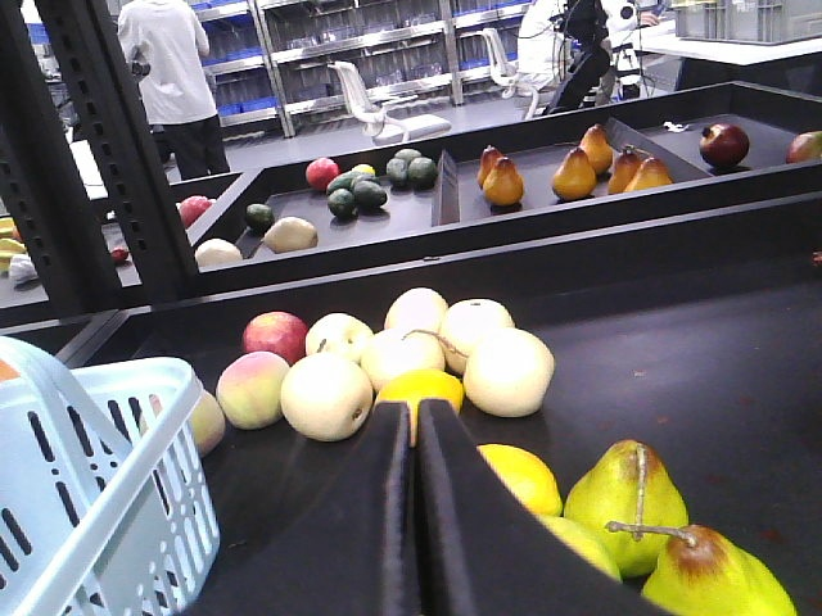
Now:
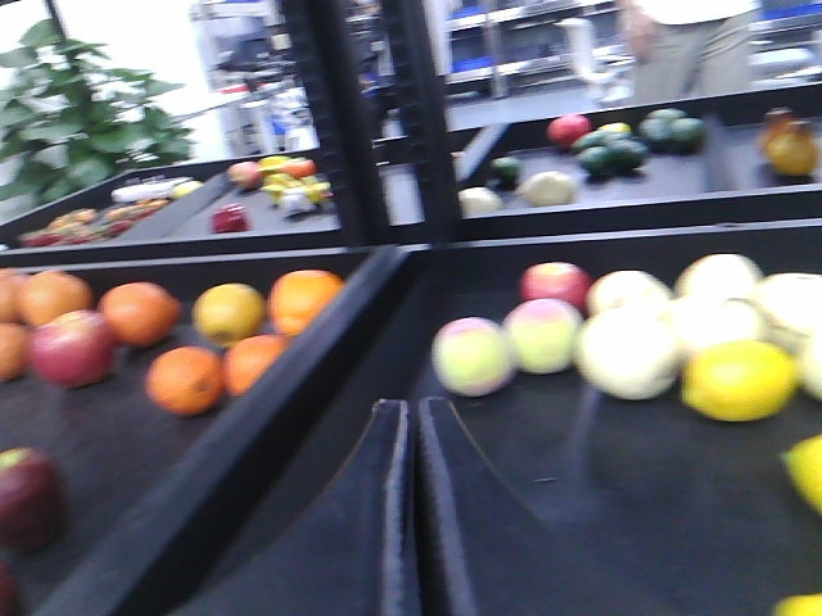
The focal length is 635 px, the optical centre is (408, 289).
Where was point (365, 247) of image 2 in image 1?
[83, 315]
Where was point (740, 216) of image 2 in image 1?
[445, 248]
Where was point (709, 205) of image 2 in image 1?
[419, 241]
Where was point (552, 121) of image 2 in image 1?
[309, 164]
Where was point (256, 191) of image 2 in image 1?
out of view
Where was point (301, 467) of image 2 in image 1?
out of view
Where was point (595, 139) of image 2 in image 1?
[341, 181]
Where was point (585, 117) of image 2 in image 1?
[333, 160]
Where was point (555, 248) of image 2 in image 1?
[278, 296]
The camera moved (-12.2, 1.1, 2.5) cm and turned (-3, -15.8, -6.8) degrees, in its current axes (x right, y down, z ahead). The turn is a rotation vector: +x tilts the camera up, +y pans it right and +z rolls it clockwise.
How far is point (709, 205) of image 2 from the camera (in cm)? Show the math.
Match in image 1: (419, 241)
Lens distortion: small
Without the rotation = (419, 241) rotated by (3, 15.8, 6.8) degrees = (608, 217)
Shift in x = 608 - 709 = -101 px
Pixels from centre = 608 - 408 = 200 px
Depth = (focal length · move right - pixels from centre · move ahead) / shift = (635 · (-12.2) - 200 · 2.5) / (-101) = (-7747 - 500) / (-101) = -8247 / (-101) = 81.7 cm
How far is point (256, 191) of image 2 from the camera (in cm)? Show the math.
Match in image 1: out of view, so can't triangulate
Depth ≈ 173.1 cm
